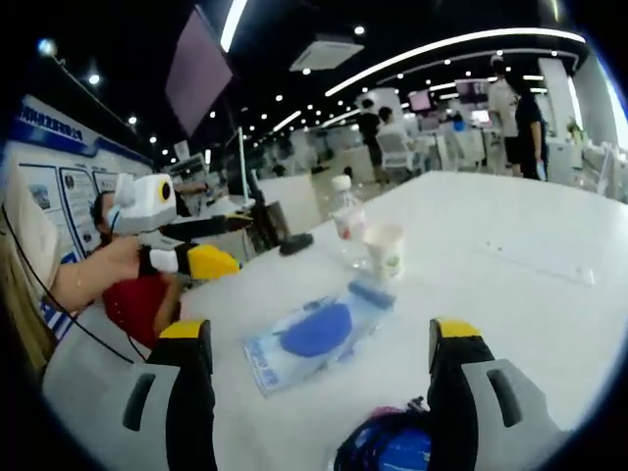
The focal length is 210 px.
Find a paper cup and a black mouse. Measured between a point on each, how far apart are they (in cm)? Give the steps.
Paper cup: at (383, 237), depth ≈ 32.3 cm
Black mouse: at (295, 242), depth ≈ 54.9 cm
Difference in the image plane ≈ 16.5 cm
Depth difference = 54.9 - 32.3 = 22.6 cm
Distance = sqrt(difference in the image plane^2 + depth difference^2) = sqrt(16.5^2 + 22.6^2) = 28.0 cm
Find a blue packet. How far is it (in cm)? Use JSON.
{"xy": [319, 334], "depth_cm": 26.1}
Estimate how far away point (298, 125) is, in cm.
459.6
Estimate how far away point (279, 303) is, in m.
0.366
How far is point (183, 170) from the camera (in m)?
3.701
